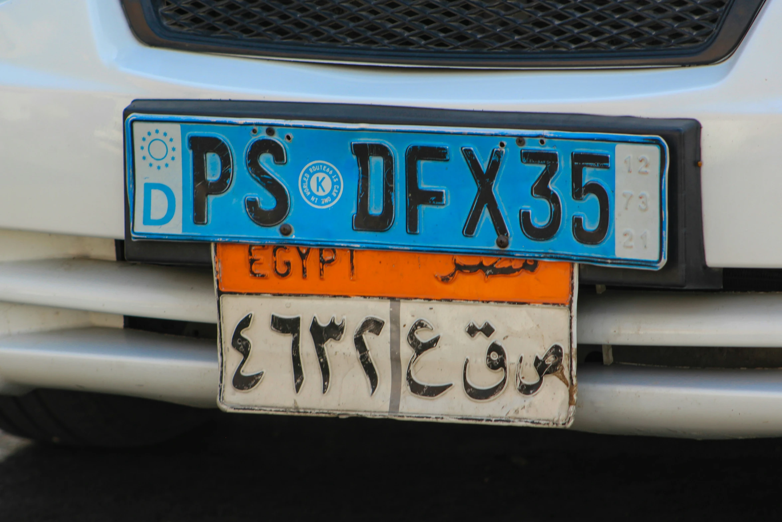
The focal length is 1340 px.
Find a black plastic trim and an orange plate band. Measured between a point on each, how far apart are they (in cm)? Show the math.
Black plastic trim: pixel (667, 128), depth ≈ 123.5 cm
Orange plate band: pixel (390, 274), depth ≈ 130.8 cm
Difference across the image ≈ 28.8 cm
Depth difference = 130.8 - 123.5 = 7.3 cm
Straight-line distance = sqrt(difference across the image^2 + depth difference^2) = sqrt(28.8^2 + 7.3^2) = 29.7 cm
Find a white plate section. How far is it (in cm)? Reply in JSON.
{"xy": [397, 357], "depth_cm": 133.0}
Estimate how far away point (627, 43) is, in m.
1.319
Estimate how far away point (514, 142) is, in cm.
125.7
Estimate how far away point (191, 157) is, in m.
1.312
